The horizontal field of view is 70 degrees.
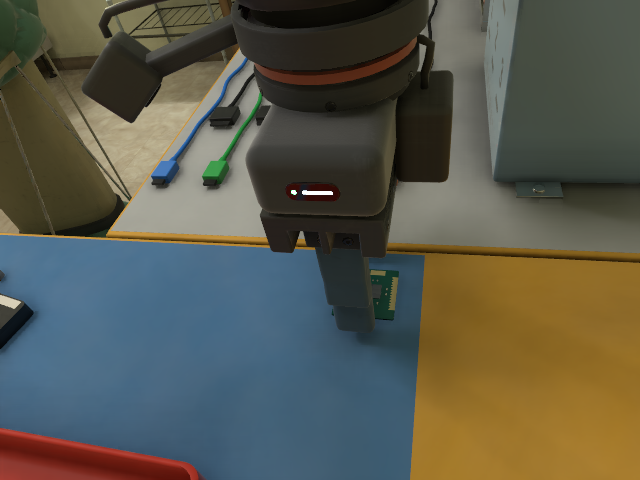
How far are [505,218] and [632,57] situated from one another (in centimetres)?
11.4

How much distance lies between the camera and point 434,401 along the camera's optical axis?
23.2 centimetres

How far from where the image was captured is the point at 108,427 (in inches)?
9.81

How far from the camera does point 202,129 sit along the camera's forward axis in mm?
457

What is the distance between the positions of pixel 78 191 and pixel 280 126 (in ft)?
4.018

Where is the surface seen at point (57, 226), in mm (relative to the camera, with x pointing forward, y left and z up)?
(1270, 726, 37)

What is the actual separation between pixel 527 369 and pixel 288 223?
15.4 centimetres

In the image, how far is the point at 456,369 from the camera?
242mm

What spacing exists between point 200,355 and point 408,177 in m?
0.164

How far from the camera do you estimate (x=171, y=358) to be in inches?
10.79

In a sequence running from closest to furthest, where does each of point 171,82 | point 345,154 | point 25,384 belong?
point 345,154 < point 25,384 < point 171,82

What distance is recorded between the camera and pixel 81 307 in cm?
31.4

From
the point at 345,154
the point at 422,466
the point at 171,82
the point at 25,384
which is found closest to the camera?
the point at 345,154

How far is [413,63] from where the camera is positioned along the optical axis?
0.538ft

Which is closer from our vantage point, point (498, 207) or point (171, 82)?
point (498, 207)

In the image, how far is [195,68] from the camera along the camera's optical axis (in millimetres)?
2530

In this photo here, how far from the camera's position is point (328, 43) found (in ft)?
0.458

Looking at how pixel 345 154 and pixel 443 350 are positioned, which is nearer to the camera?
pixel 345 154

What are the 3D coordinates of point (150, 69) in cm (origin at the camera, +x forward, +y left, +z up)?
(17.2, 6.4, 6.4)

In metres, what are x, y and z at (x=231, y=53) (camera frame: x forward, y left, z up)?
(2.503, 0.483, 1.017)

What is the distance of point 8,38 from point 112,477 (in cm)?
98.4

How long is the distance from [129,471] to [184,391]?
0.047 m
